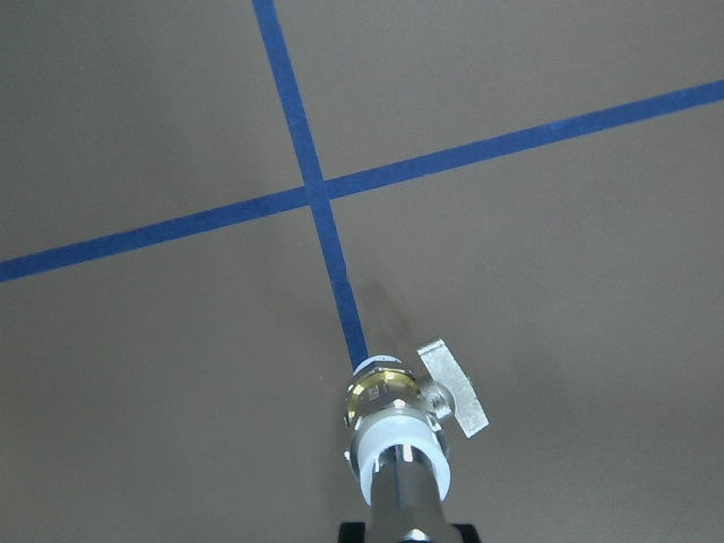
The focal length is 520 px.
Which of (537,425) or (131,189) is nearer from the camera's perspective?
(131,189)

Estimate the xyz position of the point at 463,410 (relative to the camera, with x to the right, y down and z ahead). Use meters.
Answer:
(0.045, 0.062, 0.230)

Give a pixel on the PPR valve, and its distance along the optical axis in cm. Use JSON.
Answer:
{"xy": [399, 416], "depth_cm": 18.5}

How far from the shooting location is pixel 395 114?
261 millimetres

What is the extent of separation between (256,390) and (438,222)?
13.3cm

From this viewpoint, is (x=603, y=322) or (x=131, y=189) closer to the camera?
(x=131, y=189)

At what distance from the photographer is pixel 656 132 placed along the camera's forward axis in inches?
10.56

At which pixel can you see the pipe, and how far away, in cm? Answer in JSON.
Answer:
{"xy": [397, 500], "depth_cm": 14.7}

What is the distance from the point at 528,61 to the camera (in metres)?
0.26

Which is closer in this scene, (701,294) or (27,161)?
(27,161)

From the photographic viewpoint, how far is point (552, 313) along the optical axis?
282mm

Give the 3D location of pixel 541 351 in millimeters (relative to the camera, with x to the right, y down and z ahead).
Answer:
(98, 45, 285)

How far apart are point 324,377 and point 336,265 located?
62mm

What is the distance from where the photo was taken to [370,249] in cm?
27.2

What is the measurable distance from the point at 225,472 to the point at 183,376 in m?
0.06

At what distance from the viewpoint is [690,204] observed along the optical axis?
275mm

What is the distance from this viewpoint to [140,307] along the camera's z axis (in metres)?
0.27

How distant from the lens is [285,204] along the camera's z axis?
0.27 m

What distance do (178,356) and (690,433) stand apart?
0.29m
